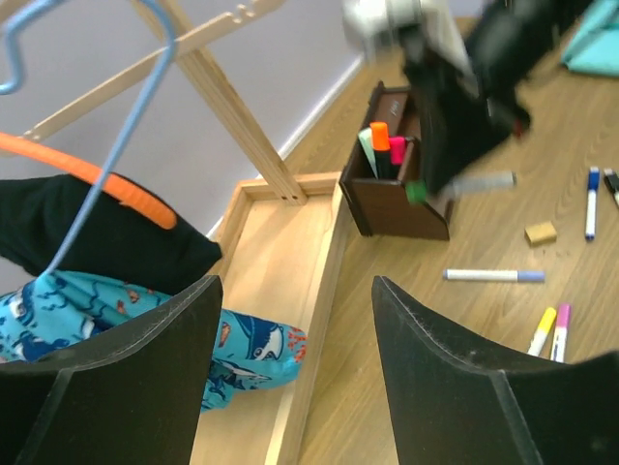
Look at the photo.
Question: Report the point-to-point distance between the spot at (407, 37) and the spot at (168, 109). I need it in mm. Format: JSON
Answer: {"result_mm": 533}

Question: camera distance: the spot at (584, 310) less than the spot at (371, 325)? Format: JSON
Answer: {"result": true}

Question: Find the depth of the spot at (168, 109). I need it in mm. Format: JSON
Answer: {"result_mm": 643}

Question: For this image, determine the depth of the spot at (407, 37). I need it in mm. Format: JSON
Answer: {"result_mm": 214}

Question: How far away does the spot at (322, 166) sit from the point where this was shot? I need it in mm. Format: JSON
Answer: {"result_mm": 752}

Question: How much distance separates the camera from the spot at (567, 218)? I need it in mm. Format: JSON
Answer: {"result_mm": 502}

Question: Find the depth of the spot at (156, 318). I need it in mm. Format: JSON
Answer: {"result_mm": 99}

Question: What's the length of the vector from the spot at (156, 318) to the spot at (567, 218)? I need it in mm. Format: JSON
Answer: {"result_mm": 557}

